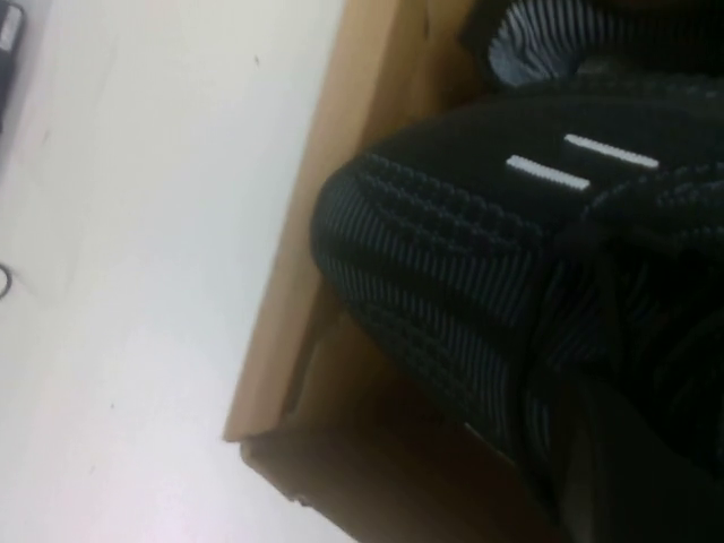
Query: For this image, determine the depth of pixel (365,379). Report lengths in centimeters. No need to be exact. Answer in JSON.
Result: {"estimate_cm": 26}
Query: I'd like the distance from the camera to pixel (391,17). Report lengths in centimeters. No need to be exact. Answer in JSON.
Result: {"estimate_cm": 23}
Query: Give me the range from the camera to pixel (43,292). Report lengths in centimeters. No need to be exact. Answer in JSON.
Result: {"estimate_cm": 64}
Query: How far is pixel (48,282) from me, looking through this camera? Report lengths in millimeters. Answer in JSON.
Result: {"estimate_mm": 635}
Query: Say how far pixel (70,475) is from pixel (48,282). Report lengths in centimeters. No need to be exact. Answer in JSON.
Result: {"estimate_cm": 18}
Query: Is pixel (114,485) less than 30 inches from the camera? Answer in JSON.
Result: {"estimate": true}
